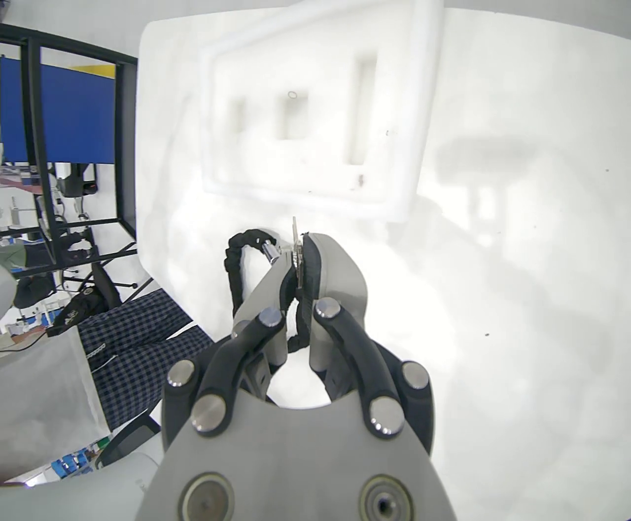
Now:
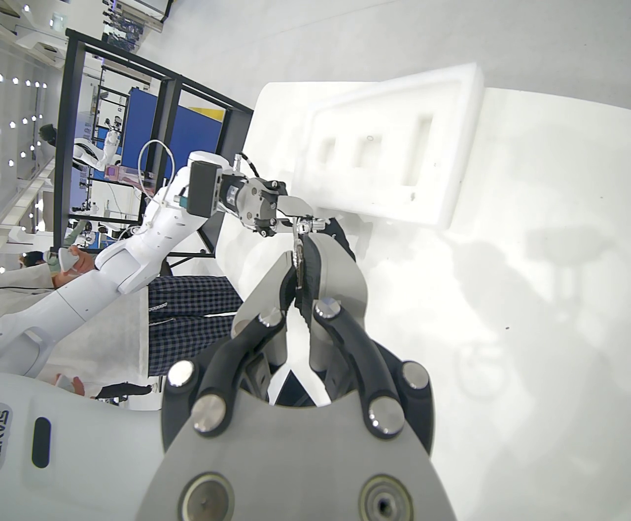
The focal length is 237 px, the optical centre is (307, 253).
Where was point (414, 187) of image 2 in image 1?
[362, 166]
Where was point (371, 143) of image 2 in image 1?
[295, 102]
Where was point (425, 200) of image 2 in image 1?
[378, 185]
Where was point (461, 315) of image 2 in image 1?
[433, 322]
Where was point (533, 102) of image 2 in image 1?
[516, 31]
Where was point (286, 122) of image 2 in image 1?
[181, 76]
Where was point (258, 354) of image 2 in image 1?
on the gripper
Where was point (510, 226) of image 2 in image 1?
[488, 213]
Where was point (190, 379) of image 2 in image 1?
on the gripper
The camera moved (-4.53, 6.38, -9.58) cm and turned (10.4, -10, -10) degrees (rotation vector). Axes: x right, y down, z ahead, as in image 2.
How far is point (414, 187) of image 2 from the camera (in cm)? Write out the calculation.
In image 1: (362, 166)
Lens distortion: small
With the camera's turn undone = (362, 166) rotated by (-10.4, 10, 10) degrees = (415, 223)
Parallax in y = 223 − 187 = 36 px
Pixels from centre = 223 − 253 = -30 px
Depth = (focal length × move down − pixels from centre × move ahead) ÷ parallax = (237 × 6.38 − (-30) × (-9.58)) ÷ 36 = (1512.06 − 287.4) ÷ 36 = 1224.66 ÷ 36 = 34.0 cm
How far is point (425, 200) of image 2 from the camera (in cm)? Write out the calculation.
In image 1: (378, 185)
Lens distortion: small
With the camera's turn undone = (378, 185) rotated by (-10.4, 10, 10) degrees = (431, 244)
Parallax in y = 244 − 200 = 44 px
Pixels from centre = 244 − 253 = -9 px
Depth = (focal length × move down − pixels from centre × move ahead) ÷ parallax = (237 × 6.38 − (-9) × (-9.58)) ÷ 44 = (1512.06 − 86.22) ÷ 44 = 1425.84 ÷ 44 = 32.4 cm
